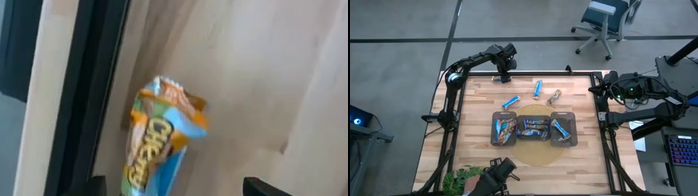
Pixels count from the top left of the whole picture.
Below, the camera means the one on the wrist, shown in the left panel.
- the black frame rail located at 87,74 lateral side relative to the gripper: left
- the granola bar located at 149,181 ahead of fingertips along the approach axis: 3.3 cm
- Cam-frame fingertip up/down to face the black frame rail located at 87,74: up
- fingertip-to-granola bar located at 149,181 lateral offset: 0.9 cm left
